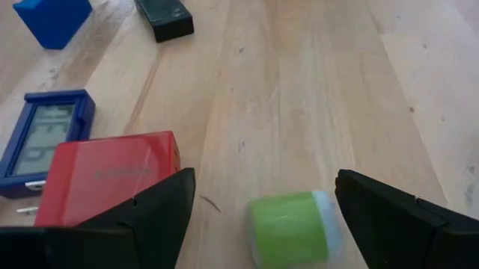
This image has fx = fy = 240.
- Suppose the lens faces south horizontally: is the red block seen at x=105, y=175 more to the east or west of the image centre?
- East
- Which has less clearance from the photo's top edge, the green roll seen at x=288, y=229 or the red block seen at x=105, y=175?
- The red block
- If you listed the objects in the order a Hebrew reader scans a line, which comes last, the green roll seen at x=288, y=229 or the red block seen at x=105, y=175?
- The red block
